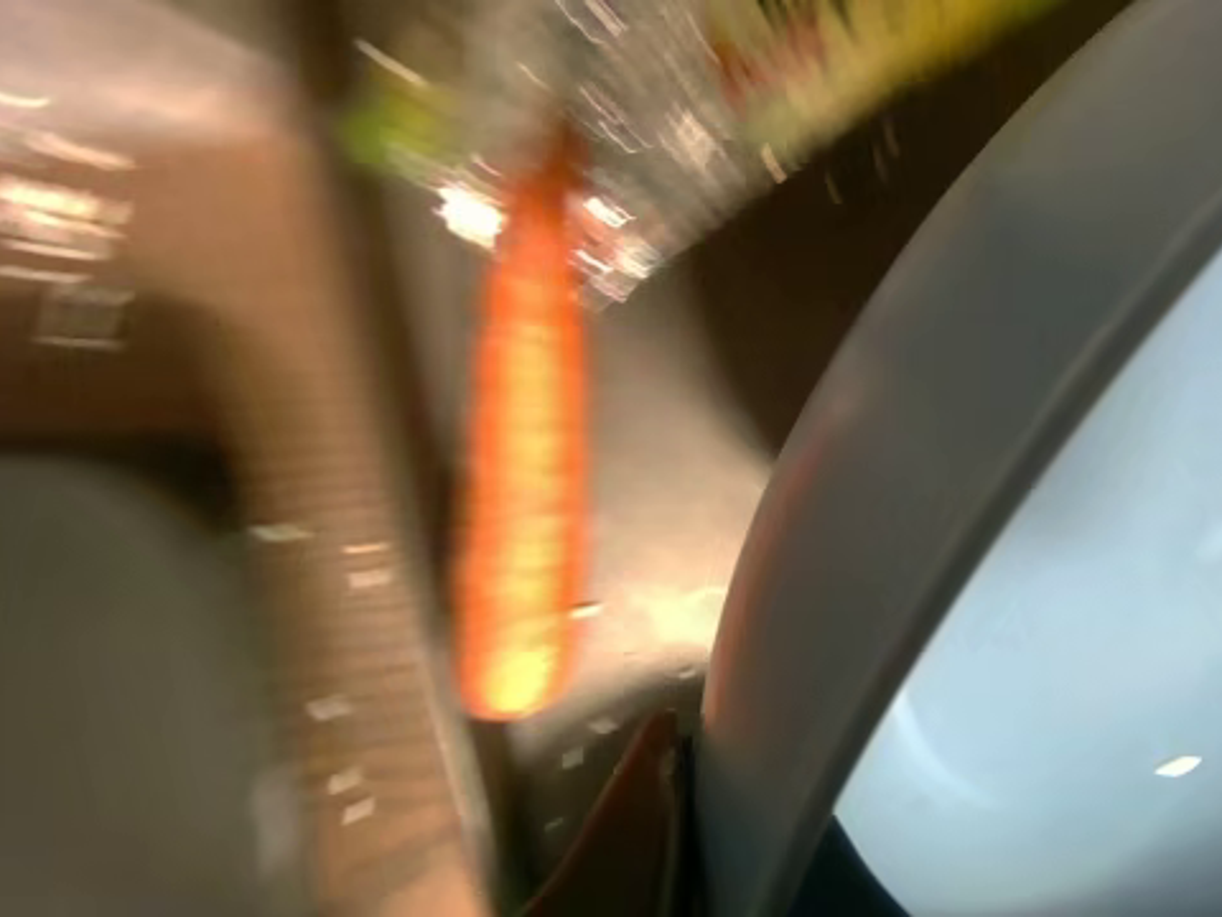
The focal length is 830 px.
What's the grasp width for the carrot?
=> 2.4 centimeters.
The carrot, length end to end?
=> 12.5 centimeters.
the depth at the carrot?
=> 18.0 centimeters.
